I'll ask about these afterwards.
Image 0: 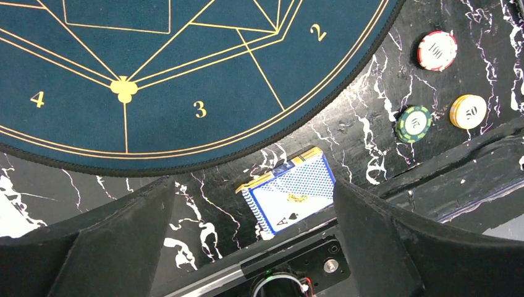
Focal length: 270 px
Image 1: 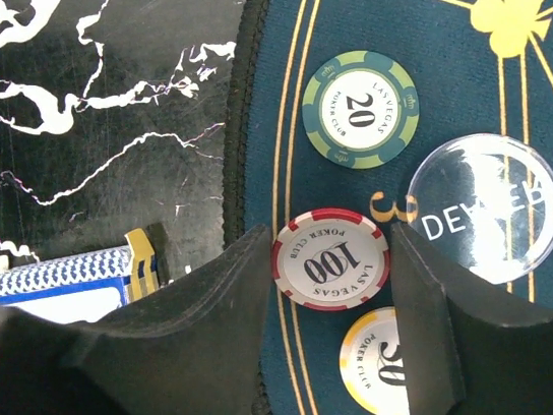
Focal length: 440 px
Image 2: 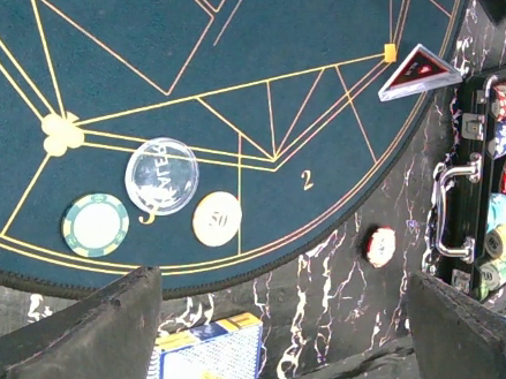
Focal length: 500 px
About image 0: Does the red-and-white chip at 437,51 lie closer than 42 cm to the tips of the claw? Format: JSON {"value": true}
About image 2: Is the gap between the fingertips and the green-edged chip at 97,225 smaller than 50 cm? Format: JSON {"value": true}
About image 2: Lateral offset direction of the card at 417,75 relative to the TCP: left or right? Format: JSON {"value": "right"}
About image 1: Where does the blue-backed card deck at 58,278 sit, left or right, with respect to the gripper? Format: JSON {"value": "left"}
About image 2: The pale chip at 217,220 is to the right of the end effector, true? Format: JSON {"value": false}
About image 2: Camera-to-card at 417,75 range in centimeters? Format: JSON {"value_cm": 43.9}
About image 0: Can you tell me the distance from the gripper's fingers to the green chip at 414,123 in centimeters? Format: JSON {"value_cm": 25.0}
